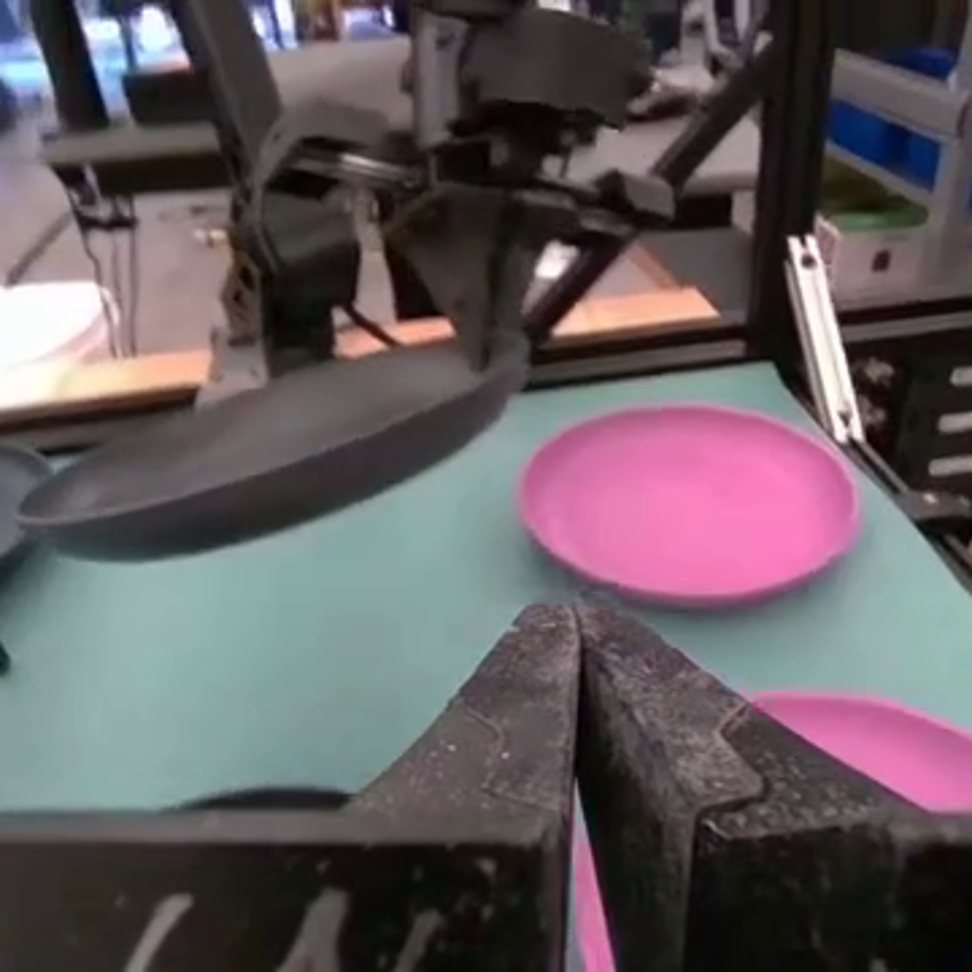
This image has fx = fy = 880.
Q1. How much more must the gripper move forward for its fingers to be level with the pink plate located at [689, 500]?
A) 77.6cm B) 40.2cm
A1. B

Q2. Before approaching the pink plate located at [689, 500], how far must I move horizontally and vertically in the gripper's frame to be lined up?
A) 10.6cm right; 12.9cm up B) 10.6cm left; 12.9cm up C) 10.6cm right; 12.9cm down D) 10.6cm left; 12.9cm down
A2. C

